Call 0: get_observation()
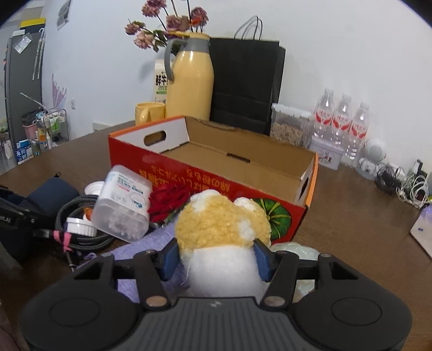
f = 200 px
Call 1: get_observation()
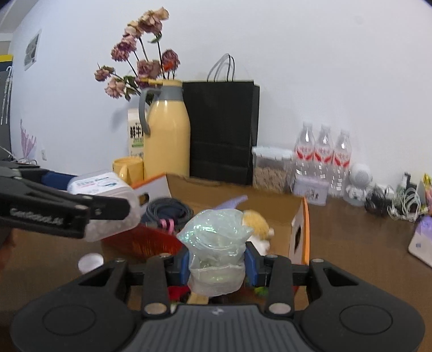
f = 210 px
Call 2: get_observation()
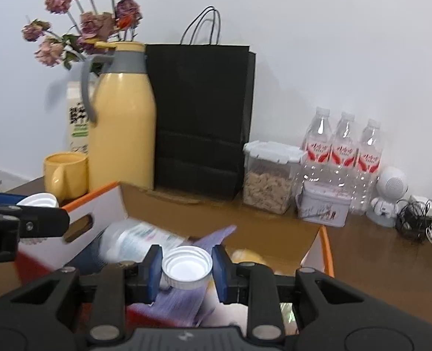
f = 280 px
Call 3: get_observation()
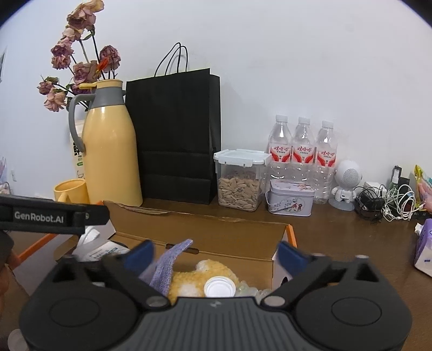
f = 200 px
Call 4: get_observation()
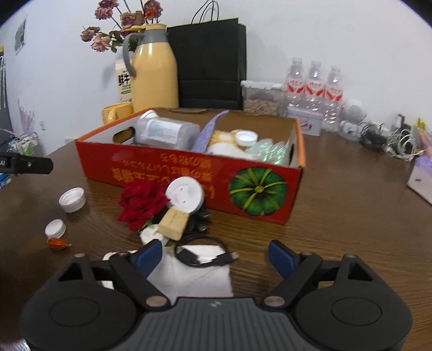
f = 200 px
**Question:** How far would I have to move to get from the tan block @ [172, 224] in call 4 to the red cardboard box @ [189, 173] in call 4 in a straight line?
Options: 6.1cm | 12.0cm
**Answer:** 6.1cm

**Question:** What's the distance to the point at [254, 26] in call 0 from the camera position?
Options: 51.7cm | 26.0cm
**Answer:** 51.7cm

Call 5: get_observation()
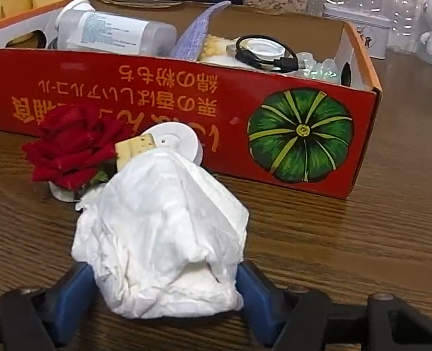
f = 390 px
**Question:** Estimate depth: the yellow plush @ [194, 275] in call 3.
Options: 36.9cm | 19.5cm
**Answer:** 19.5cm

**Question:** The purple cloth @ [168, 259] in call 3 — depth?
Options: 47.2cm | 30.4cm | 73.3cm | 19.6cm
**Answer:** 19.6cm

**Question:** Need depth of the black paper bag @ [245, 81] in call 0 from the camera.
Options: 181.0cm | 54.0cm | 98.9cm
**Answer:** 54.0cm

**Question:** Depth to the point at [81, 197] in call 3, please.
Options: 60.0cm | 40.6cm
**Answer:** 40.6cm

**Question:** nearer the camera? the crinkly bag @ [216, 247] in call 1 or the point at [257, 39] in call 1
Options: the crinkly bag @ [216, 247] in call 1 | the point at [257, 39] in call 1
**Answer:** the crinkly bag @ [216, 247] in call 1

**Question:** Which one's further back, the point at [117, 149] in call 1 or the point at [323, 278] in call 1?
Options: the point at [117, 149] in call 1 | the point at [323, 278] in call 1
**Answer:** the point at [117, 149] in call 1

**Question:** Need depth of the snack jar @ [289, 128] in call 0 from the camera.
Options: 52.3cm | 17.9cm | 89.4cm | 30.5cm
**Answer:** 52.3cm

